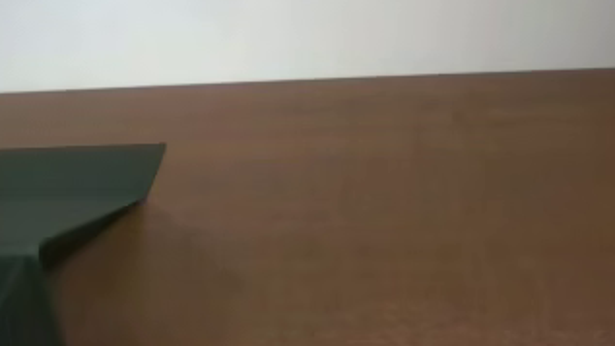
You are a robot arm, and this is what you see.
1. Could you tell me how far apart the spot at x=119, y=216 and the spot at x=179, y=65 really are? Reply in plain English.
Somewhere around 9.1 inches.
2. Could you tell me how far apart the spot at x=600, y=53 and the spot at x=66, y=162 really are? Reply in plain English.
Somewhere around 20.0 inches.
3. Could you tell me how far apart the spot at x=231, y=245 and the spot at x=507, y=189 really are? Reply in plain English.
Somewhere around 8.0 inches.
